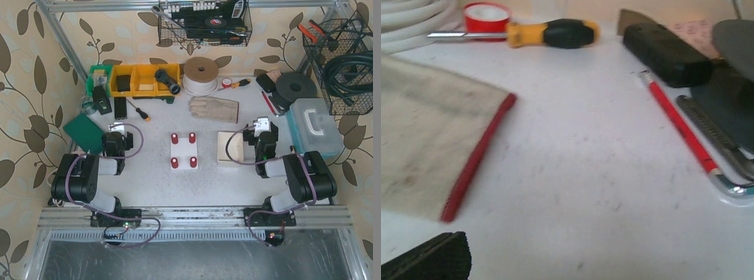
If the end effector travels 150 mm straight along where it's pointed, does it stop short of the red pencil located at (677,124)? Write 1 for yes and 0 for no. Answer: 1
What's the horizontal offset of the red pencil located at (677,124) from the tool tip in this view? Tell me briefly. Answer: Should be 60 mm right.
